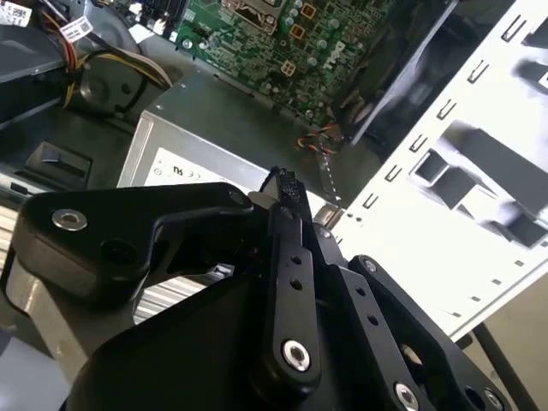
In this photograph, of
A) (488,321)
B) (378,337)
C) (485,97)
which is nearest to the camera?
(378,337)

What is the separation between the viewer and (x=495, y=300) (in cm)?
50.4

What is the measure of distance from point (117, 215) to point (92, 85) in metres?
0.321

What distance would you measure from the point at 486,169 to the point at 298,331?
33.2 cm

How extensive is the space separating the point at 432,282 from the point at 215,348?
0.489 metres

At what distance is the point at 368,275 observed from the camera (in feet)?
0.353

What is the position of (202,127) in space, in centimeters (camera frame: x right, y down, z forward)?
(-4.6, -5.1, 22.1)

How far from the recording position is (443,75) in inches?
7.15

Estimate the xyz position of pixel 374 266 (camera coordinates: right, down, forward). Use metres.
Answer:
(0.034, 0.021, 0.114)

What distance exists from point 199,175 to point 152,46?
175mm

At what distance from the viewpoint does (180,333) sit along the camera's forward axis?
64mm

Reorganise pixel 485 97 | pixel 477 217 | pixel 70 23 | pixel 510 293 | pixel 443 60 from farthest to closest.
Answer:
pixel 510 293 → pixel 477 217 → pixel 485 97 → pixel 70 23 → pixel 443 60

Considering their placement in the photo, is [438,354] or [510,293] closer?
[438,354]

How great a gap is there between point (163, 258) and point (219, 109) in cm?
19.6

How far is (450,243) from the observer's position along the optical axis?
1.460 ft

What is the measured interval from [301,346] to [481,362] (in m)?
2.292

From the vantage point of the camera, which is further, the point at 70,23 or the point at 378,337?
the point at 70,23

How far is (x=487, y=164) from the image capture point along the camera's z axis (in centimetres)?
32.7

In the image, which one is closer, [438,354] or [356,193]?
[438,354]

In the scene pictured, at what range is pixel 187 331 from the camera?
0.065 metres

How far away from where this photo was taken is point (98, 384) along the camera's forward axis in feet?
0.164

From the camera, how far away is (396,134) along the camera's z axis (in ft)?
0.651

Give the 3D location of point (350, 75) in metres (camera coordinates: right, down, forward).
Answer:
(0.064, -0.107, 0.279)
